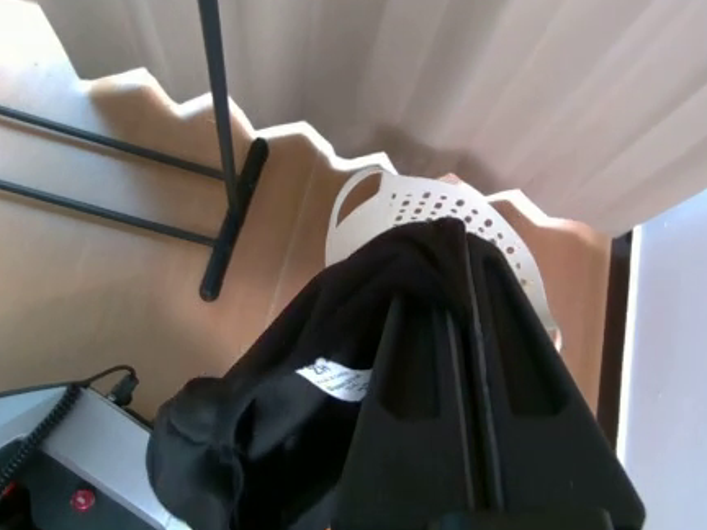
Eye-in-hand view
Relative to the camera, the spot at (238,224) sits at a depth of 1.25 metres.
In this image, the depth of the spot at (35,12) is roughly 1.36 metres.
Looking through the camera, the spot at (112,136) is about 1.30 metres away.
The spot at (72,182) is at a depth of 1.25 metres.
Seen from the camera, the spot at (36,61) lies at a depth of 1.32 metres.
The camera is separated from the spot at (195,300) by 1.21 metres.
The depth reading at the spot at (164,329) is 1.18 metres.
